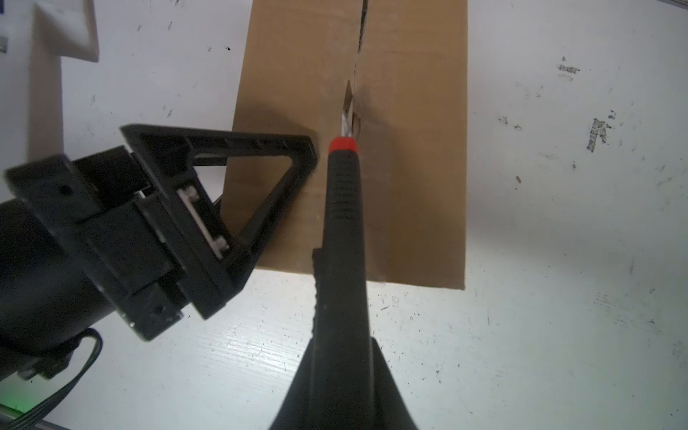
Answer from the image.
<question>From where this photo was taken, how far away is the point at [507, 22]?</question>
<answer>33.7 centimetres</answer>
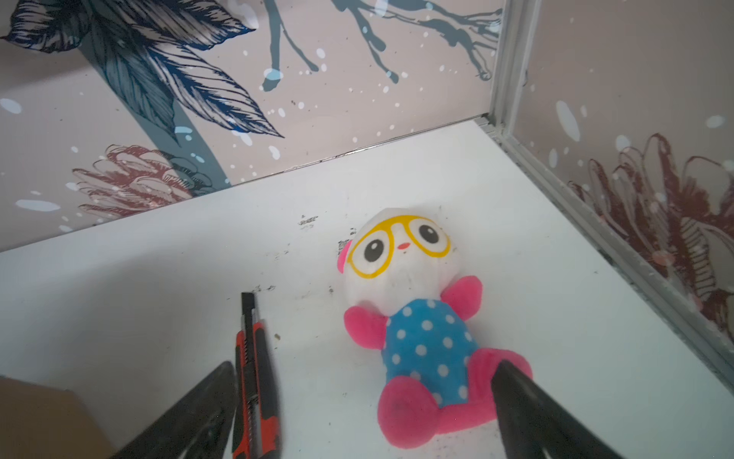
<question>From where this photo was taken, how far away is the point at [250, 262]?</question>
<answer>37.6 centimetres</answer>
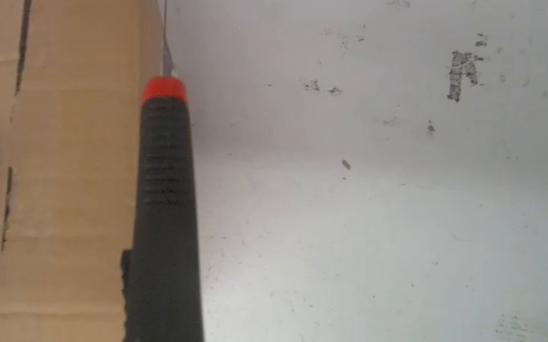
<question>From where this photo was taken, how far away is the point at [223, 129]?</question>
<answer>35.7 centimetres</answer>
